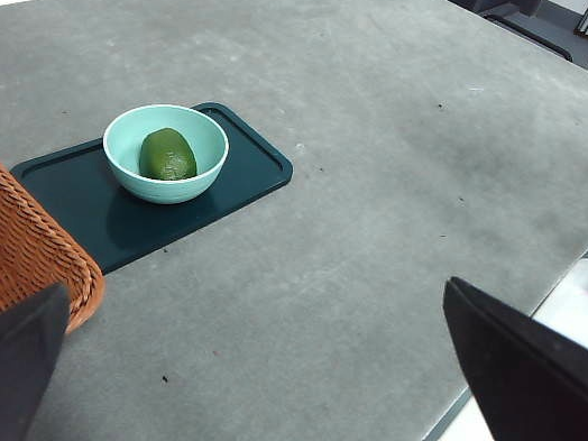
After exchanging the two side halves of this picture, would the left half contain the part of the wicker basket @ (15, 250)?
no
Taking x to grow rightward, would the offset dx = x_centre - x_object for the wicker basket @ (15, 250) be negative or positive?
positive
